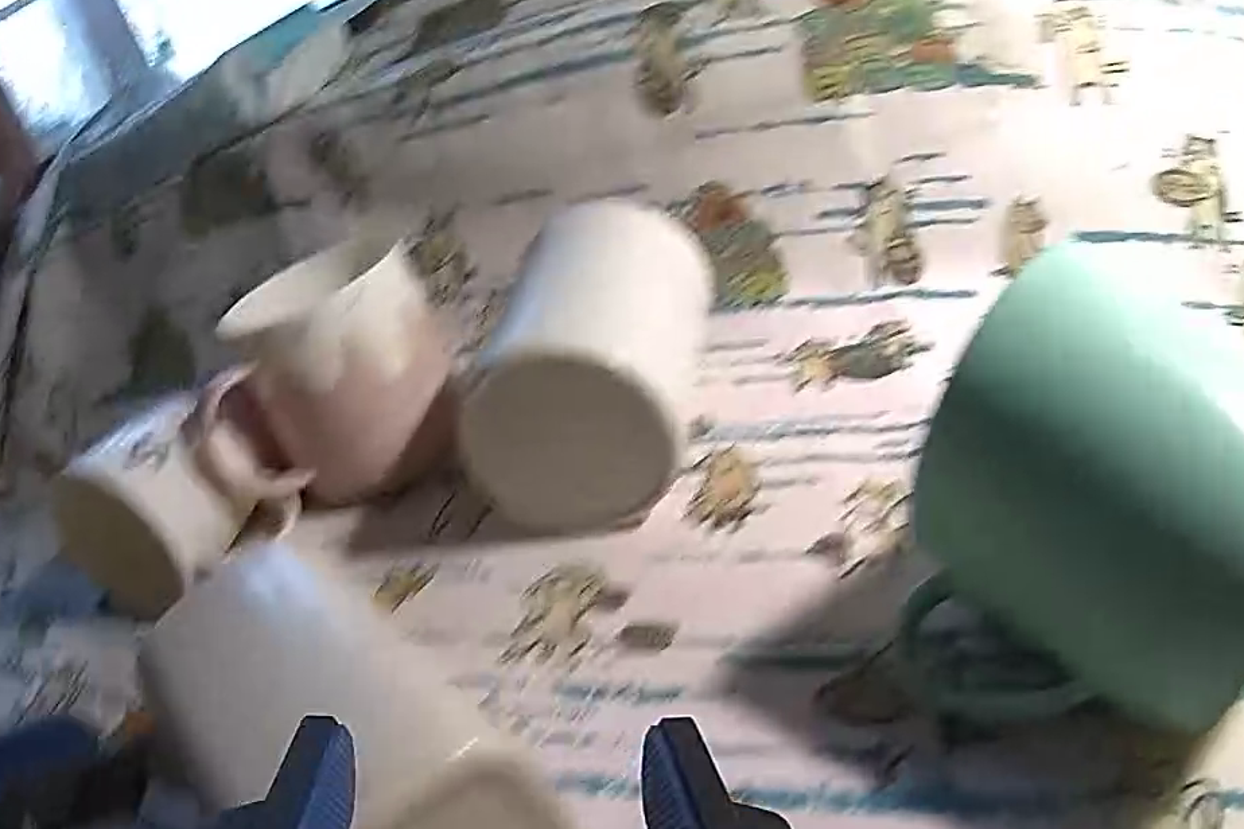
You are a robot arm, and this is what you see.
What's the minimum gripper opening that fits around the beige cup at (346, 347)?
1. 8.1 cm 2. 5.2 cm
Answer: 1. 8.1 cm
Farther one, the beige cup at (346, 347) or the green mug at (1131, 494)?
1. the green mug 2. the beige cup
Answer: 2. the beige cup
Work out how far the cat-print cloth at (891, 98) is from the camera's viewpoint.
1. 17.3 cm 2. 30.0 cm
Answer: 2. 30.0 cm
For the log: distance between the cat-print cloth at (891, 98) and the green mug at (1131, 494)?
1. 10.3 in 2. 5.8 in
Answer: 1. 10.3 in
